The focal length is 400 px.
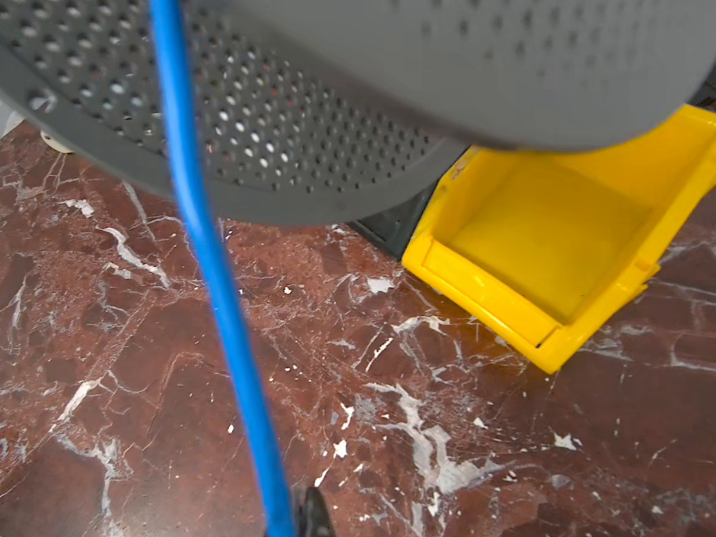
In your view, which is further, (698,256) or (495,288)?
(698,256)

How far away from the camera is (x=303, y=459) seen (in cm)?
27.6

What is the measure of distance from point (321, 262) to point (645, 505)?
0.842ft

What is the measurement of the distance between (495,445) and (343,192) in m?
0.227

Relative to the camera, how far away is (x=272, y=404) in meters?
0.294

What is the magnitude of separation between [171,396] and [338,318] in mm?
147

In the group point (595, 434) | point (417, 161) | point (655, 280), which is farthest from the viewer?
point (655, 280)

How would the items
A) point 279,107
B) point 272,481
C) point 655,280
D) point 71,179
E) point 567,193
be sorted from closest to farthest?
point 272,481
point 279,107
point 655,280
point 567,193
point 71,179

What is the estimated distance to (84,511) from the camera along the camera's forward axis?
261 mm

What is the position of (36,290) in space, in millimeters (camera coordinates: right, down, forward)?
(-325, 21, 356)

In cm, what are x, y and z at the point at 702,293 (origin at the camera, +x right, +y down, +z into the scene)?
(23.5, 1.7, 32.3)

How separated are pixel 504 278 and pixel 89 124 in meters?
0.304

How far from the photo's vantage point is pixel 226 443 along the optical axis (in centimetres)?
28.2

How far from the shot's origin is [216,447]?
0.922 ft

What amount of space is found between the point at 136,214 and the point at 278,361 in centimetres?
22.7

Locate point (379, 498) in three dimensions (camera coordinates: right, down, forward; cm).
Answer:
(1.2, 14.0, 26.4)

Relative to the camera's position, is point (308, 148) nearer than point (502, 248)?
Yes

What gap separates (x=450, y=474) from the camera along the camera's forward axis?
0.270 metres

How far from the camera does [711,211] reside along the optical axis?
13.99 inches

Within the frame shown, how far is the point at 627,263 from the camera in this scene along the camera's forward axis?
0.254 m

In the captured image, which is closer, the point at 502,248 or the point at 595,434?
the point at 595,434

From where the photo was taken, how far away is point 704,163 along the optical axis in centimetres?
27.9

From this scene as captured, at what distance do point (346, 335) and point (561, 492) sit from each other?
16.3cm
